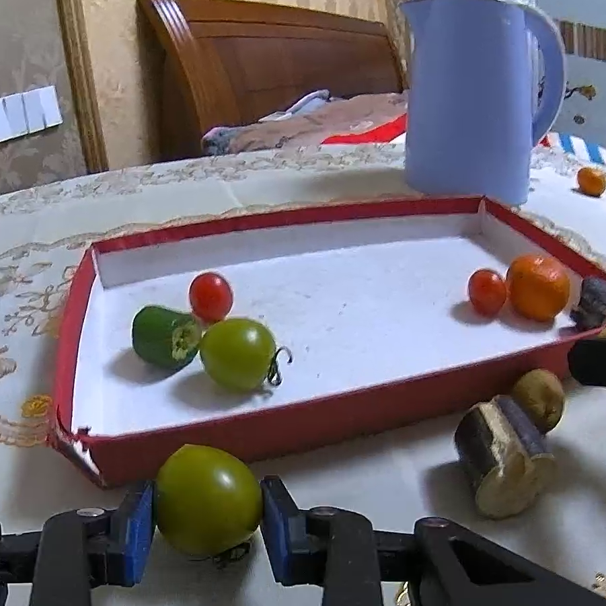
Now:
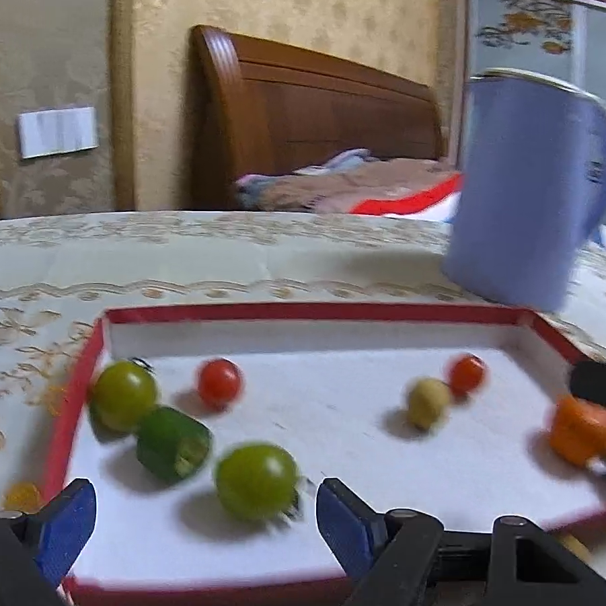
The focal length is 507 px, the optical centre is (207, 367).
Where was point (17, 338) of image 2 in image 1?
[15, 288]
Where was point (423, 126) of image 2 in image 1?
[382, 62]
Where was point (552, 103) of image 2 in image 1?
[486, 12]
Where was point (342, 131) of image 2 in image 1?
[299, 76]
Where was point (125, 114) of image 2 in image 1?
[85, 87]
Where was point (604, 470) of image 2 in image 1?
[568, 323]
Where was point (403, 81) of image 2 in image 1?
[355, 20]
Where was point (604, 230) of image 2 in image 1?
[574, 141]
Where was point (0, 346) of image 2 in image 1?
[1, 296]
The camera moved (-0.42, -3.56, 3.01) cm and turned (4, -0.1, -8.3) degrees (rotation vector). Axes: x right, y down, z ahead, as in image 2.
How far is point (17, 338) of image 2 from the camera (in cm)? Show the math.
In image 1: (15, 288)
Lens distortion: too large to triangulate
Depth by eye ≈ 34.1 cm
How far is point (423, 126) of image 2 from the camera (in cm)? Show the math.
In image 1: (382, 62)
Lens distortion: too large to triangulate
Depth by eye ≈ 210.6 cm
